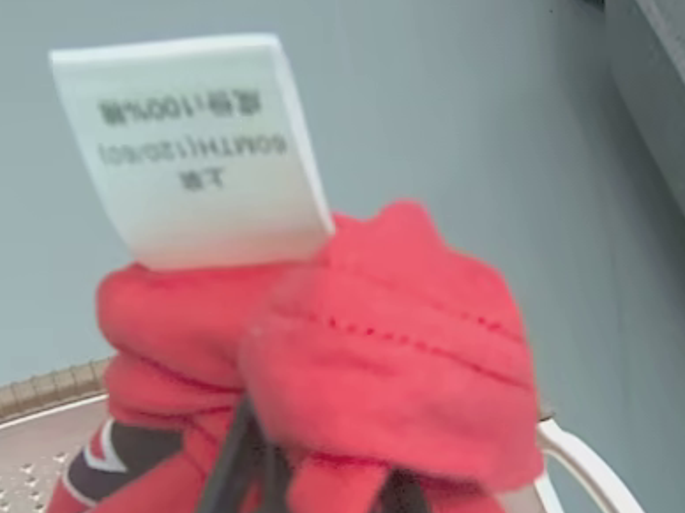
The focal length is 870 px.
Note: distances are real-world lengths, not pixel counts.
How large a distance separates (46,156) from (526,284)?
0.964 feet

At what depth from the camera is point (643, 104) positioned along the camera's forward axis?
0.531 metres

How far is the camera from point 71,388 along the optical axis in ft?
0.925

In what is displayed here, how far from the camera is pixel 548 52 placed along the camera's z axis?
635 mm

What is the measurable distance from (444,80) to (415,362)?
21.28 inches

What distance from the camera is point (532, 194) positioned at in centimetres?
56.7

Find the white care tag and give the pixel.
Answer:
(196,150)

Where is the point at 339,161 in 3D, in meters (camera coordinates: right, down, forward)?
(-0.001, -0.058, 0.546)

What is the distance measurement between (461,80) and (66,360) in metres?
0.325

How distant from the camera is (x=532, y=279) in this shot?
1.743 ft

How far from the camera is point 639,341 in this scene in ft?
1.734

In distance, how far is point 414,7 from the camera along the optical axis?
0.627 meters

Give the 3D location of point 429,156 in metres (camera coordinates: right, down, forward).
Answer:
(0.056, -0.064, 0.565)

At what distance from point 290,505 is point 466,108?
54.0 centimetres

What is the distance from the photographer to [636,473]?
1.583ft
